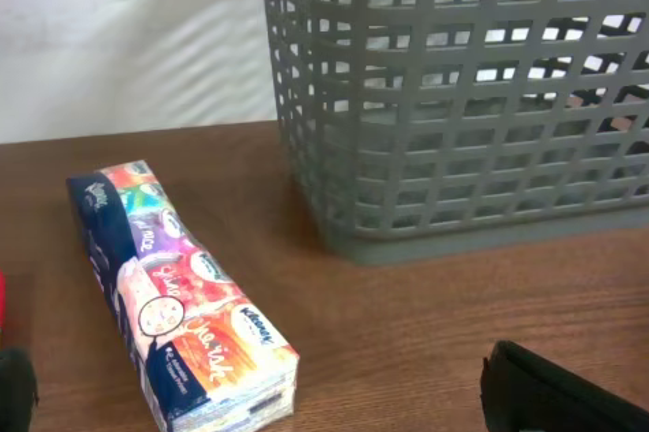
- Should you shift left or right to be lined up with the multicoloured tissue pack?
= left
- Tell me whether the jaws would still fall short of the multicoloured tissue pack once pushed 14 centimeters along their axis.
= no
